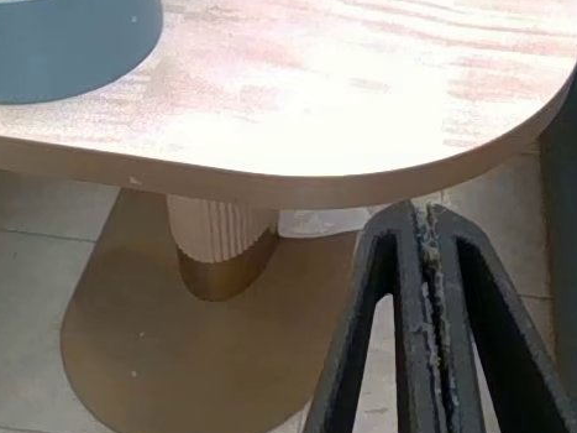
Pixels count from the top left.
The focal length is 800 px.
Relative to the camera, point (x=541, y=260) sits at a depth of 125.3 cm.
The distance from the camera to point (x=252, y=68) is 37.1 cm.
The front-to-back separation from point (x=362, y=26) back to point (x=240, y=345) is 74.5 cm.
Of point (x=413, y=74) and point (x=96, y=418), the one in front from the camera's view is point (x=413, y=74).
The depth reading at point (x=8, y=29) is 32.5 cm.
